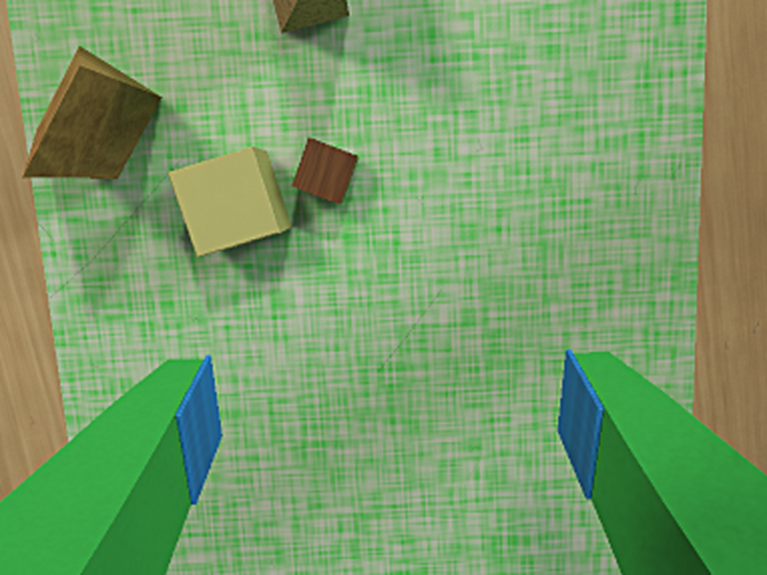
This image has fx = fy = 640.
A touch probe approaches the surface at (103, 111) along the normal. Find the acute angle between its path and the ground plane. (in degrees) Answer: 0 deg.
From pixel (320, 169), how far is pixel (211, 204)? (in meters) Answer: 0.045 m.
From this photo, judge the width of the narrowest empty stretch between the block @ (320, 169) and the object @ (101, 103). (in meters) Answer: 0.066 m.
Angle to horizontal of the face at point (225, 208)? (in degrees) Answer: 0 deg.
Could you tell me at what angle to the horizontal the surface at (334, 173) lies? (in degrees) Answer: 0 deg.
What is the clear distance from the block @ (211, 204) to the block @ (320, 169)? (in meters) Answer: 0.008 m.
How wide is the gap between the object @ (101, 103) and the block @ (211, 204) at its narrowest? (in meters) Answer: 0.027 m.
